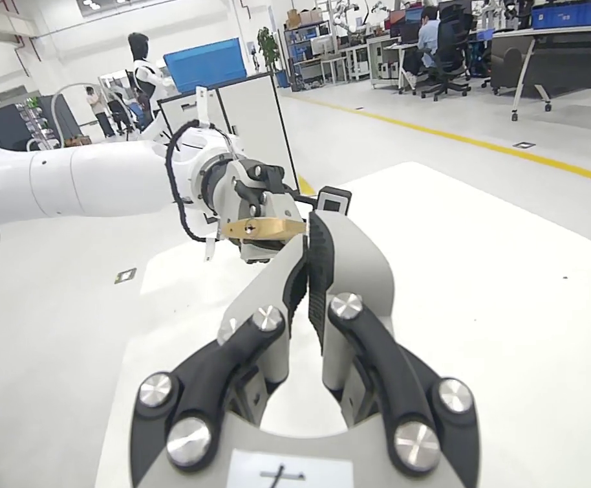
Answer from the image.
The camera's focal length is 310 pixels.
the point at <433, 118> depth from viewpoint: 3.16 metres
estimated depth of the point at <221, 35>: 5.59 metres
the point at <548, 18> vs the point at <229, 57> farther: the point at <548, 18>
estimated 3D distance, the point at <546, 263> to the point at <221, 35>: 6.80 metres
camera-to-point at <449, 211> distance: 0.48 metres
